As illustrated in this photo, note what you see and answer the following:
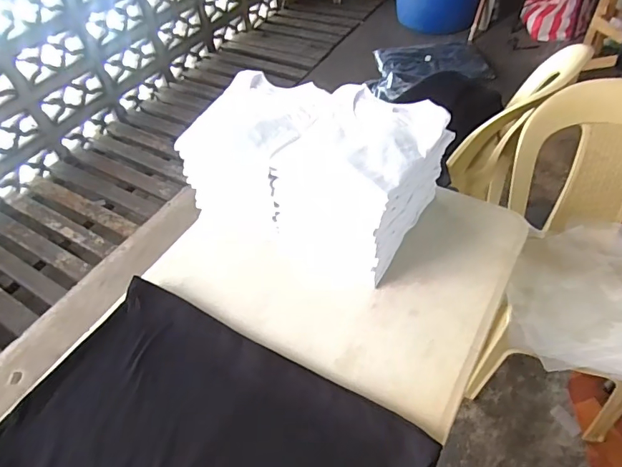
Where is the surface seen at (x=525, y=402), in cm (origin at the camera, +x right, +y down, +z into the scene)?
(68.9, 54.1, 142.3)

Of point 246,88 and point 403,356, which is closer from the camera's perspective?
point 403,356

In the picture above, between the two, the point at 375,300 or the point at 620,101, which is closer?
the point at 375,300

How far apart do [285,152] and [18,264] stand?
81.09 inches

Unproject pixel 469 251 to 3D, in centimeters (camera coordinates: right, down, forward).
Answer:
(29.6, 3.3, 83.0)

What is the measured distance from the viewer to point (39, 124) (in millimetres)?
2452

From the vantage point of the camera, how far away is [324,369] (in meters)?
0.704

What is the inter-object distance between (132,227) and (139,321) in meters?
1.528

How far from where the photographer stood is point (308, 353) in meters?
0.727

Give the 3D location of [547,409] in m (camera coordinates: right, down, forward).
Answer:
(0.745, 0.552, 1.394)

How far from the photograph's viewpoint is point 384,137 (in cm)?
73.4

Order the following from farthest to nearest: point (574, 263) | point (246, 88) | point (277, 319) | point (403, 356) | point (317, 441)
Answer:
point (574, 263), point (246, 88), point (277, 319), point (403, 356), point (317, 441)

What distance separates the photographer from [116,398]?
0.699 m

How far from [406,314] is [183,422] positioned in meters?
0.394

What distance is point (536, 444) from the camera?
1.333 m

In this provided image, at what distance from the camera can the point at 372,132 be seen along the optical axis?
74.6cm

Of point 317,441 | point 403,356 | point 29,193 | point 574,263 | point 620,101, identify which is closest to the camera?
point 317,441

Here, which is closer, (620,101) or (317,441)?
(317,441)

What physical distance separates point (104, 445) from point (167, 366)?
0.139 metres

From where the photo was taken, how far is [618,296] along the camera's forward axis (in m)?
1.118

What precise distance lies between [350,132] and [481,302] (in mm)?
366

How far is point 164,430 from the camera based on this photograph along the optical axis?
2.150 feet

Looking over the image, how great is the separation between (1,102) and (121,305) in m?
2.022
